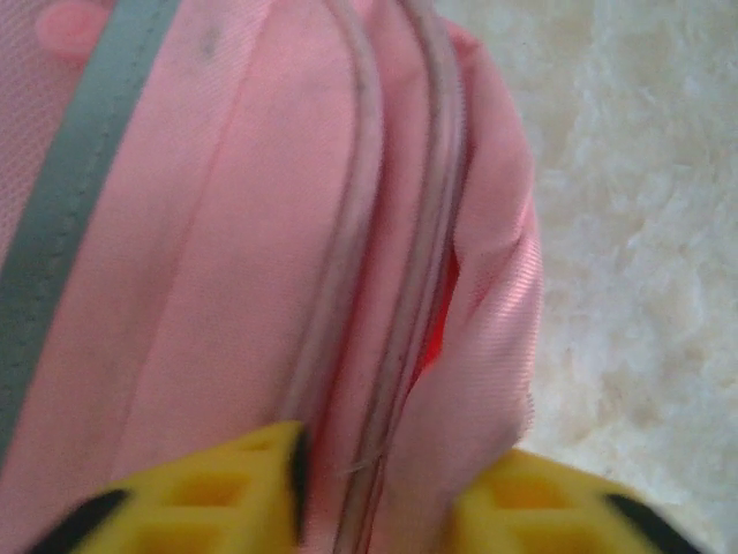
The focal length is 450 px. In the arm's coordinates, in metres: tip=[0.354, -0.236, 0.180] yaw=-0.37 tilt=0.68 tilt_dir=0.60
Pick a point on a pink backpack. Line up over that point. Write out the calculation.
Pink backpack: pixel (231, 300)
Spot straight below the gripper: (373, 445)
Offset right in the picture ≈ -0.025 m
Offset up in the picture ≈ 0.030 m
Picture right, in the arm's axes = (cos(yaw), sin(yaw)) = (cos(-0.37), sin(-0.37)) = (0.932, -0.362)
Picture up, in the arm's axes = (-sin(yaw), cos(yaw)) = (0.362, 0.932)
Move = offset right × picture right + offset up × picture up = -0.025 × (0.932, -0.362) + 0.030 × (0.362, 0.932) = (-0.012, 0.037) m
New position = tip + move = (0.354, -0.236) + (-0.012, 0.037) = (0.342, -0.199) m
Length of the move = √((-0.012)² + 0.037²) = 0.039 m
Lined up already (within 0.02 m)? 0.039 ≥ 0.02, so no
